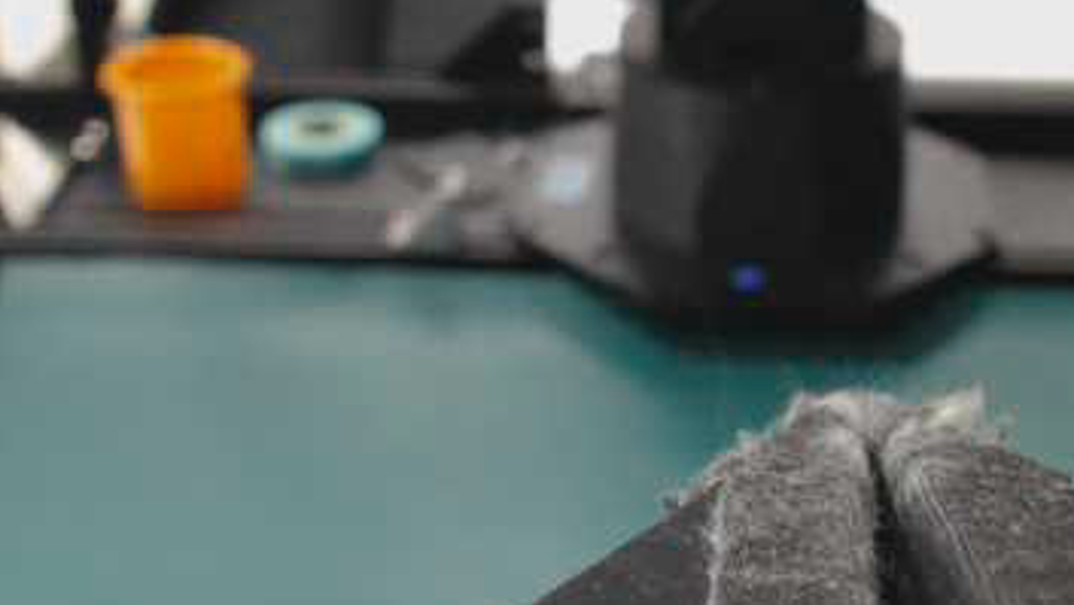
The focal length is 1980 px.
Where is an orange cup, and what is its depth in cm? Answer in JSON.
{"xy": [174, 123], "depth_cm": 80.9}
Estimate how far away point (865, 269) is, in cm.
75.5
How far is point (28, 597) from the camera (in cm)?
61.9
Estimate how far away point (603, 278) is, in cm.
75.1
